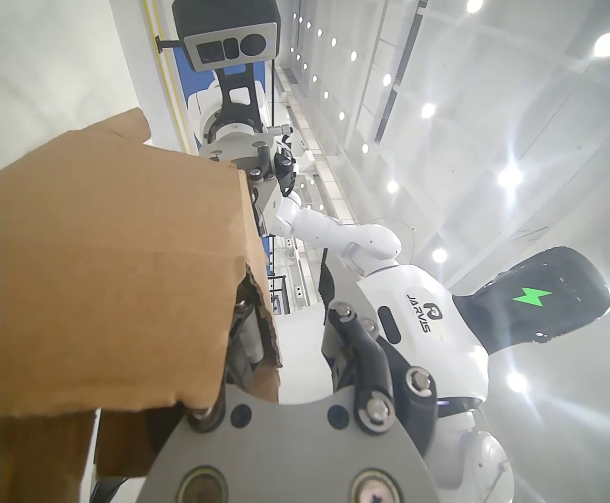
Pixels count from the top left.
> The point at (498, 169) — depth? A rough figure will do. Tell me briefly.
Depth: 3.5 m.
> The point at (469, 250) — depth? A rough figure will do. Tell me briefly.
Depth: 4.0 m.
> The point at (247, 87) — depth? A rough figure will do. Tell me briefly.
Depth: 0.2 m.
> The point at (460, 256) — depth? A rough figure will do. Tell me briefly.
Depth: 4.1 m.
